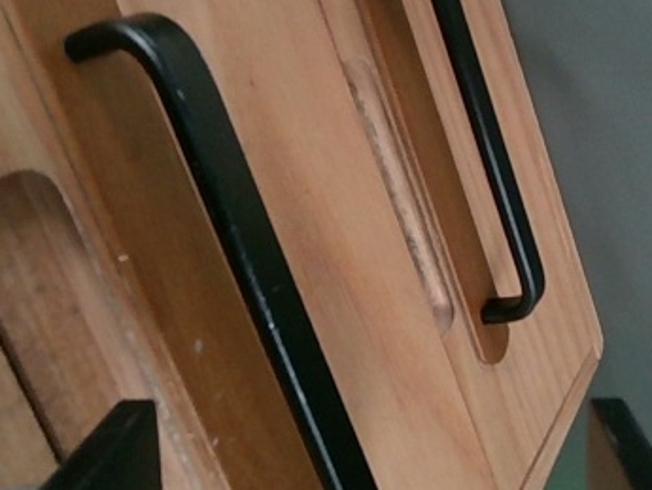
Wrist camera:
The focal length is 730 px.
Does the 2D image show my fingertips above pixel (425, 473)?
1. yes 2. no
1
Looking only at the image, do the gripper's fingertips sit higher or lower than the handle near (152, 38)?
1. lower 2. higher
1
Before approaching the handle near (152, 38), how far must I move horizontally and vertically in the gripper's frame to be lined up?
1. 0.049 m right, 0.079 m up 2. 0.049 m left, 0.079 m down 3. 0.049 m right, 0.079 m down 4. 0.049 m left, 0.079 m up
4
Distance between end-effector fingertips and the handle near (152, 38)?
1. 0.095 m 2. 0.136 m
1
